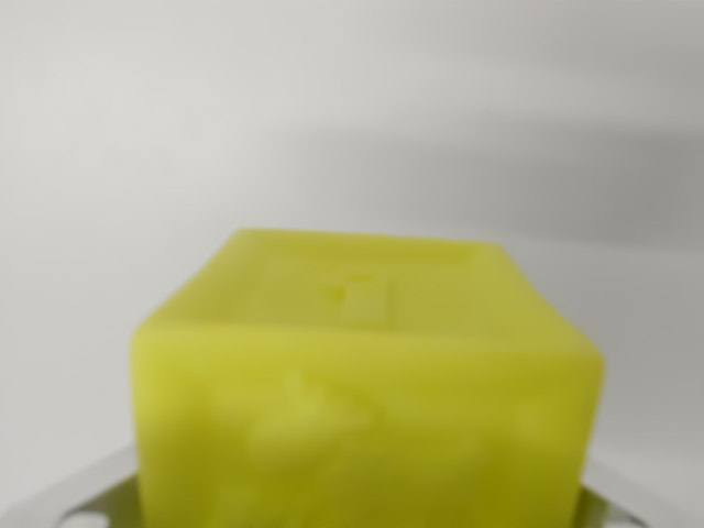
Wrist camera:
Input: Tell me if the surface at [397, 39] is nearer to the camera than 200 mm. True or false?
Output: False
Input: Estimate the true distance between the surface at [39, 232] and the surface at [290, 153]. Answer in a sentence.
Output: I'd say 153 mm.
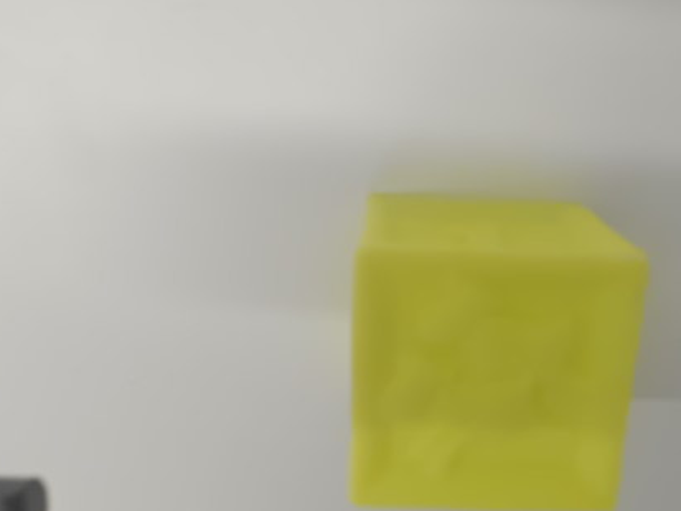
Input: Tell me if the surface at [460, 391] is nearer to the camera than 300 mm. True or false?
Output: True
Input: Estimate the true distance between the surface at [228, 259] and the surface at [104, 145]. Answer in a sentence.
Output: I'd say 40 mm.
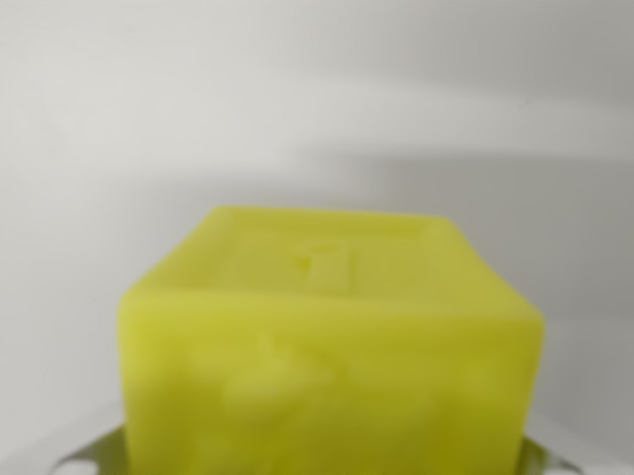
Input: Tell me if the surface at [52, 354] is nearer to the camera than 280 mm. True or false?
Output: True
Input: Estimate the true distance between the surface at [491, 62] and the surface at [543, 193]. Answer in a sentence.
Output: I'd say 48 mm.
